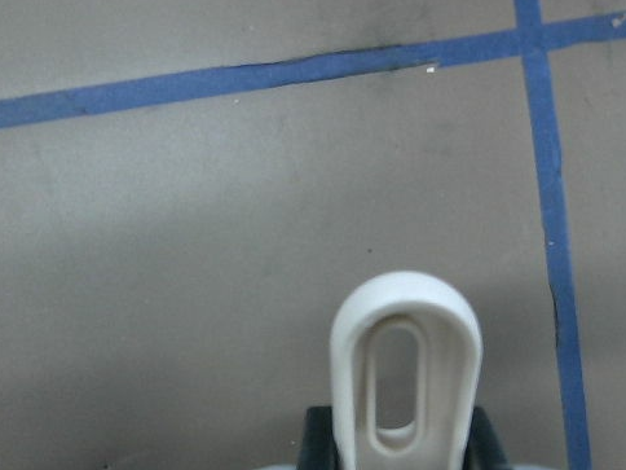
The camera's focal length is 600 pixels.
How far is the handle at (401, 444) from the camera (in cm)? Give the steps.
Physical span: about 3.0 cm
Edges: (336, 444), (464, 444)
Span in pixels = 464 - 336 = 128 px
Depth = focal length * physical span / span in pixels = 600 * 3.0 / 128 = 14.1 cm
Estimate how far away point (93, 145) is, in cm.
22.6
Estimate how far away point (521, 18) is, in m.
0.226
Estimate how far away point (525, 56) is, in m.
0.227
